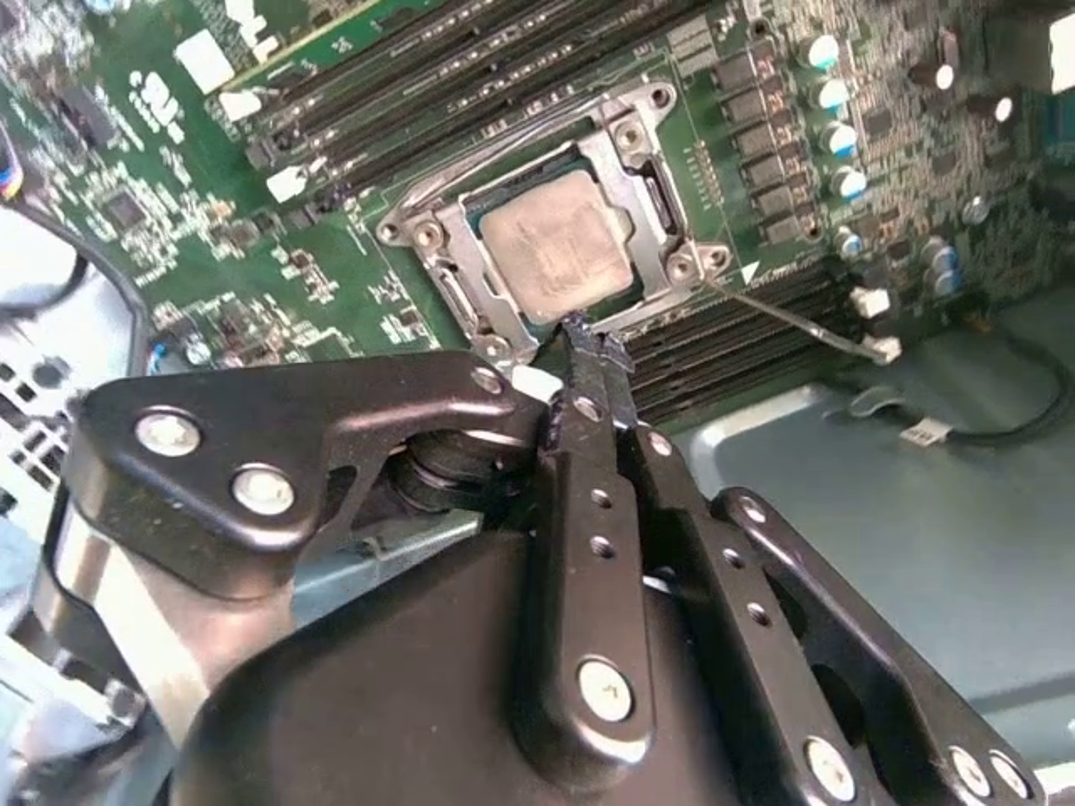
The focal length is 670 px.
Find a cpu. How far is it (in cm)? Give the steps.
Position in the image: (565, 247)
Opposite edges: (504, 280), (620, 216)
Size in the image = sqrt((620 - 504)**2 + (280 - 216)**2) = 132 px
Real size ~ 4.2 cm
Depth = focal length * real size / size in the image = 670 * 4.2 / 132 = 21.3 cm
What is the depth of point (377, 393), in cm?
9.4
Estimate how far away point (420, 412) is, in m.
0.099
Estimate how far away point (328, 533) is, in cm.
9.2
